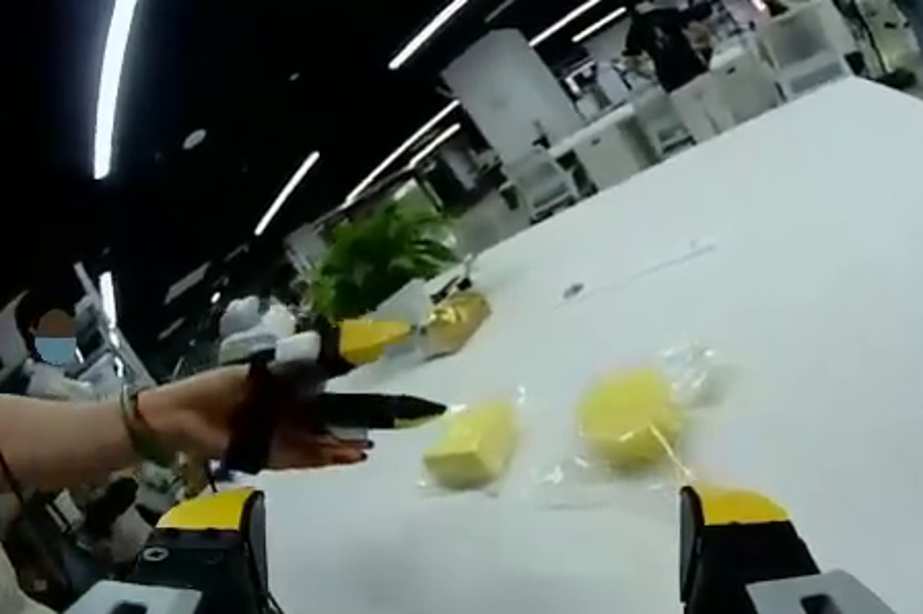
- Is the breadth of the larger pale yellow block at column 479, row 444 smaller than 7.5 inches?
= Yes
- Farther one, the larger pale yellow block at column 479, row 444 or the plant at column 396, row 248?
= plant
- Tell me how wide the plant at column 396, row 248 is. Use inches. No need to be exact.
= 7
- wondering how long the plant at column 396, row 248 is
Use inches. No need to be exact.
= 14
